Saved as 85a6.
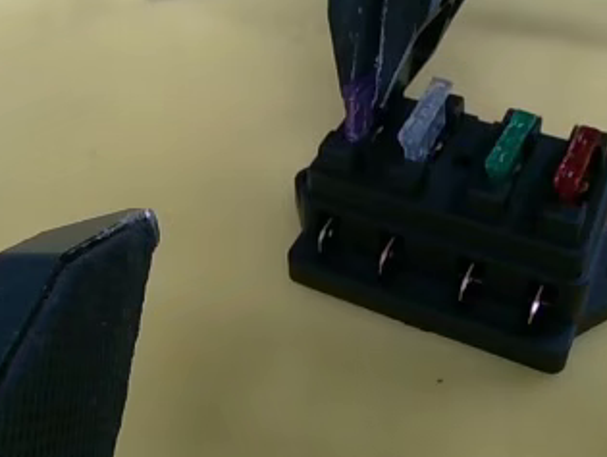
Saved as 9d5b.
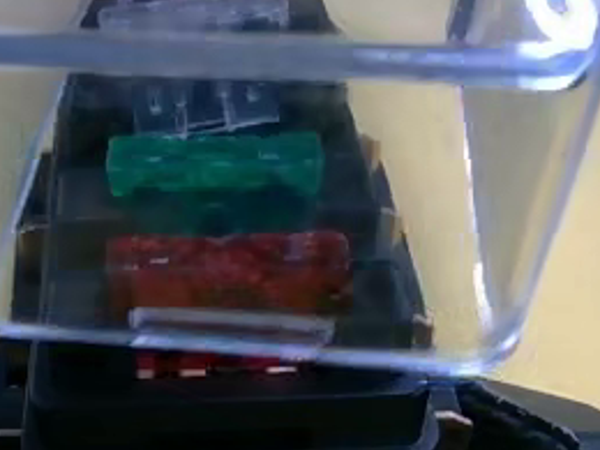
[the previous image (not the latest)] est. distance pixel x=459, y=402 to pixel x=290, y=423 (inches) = 1.4
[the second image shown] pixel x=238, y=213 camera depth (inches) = 3.3
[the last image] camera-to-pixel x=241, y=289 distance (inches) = 3.2
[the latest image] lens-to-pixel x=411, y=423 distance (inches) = 3.3
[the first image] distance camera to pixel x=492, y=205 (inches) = 6.3
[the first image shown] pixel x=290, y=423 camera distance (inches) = 6.4
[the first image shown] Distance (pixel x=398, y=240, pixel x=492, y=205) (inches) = 0.9
